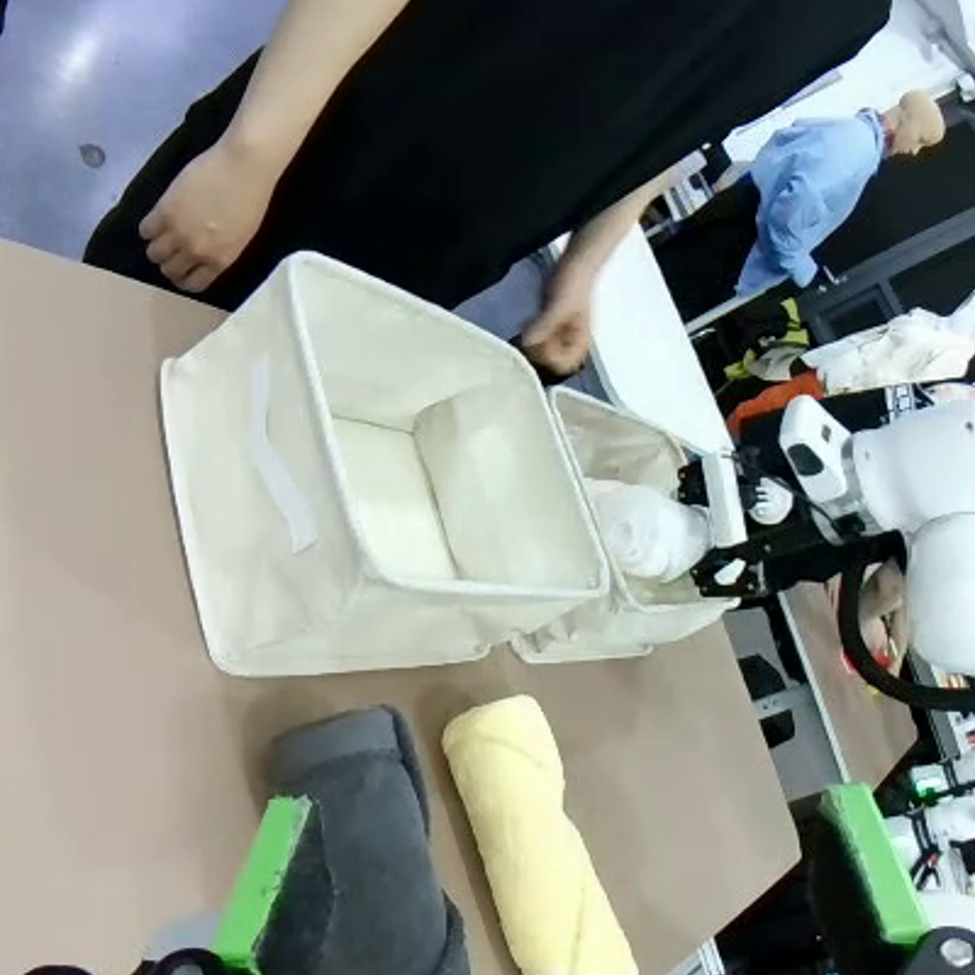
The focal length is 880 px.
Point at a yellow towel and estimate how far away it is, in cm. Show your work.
Location: (569, 944)
Endpoints: (486, 870), (577, 836)
Apparent size = √((577 - 486)² + (870 - 836)²) = 97 px
Actual size ≈ 6.8 cm
Depth = focal length × actual size / apparent size = 880 × 6.8 / 97 = 61.7 cm
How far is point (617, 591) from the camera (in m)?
0.713
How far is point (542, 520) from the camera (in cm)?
69.1
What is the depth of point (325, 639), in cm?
50.1
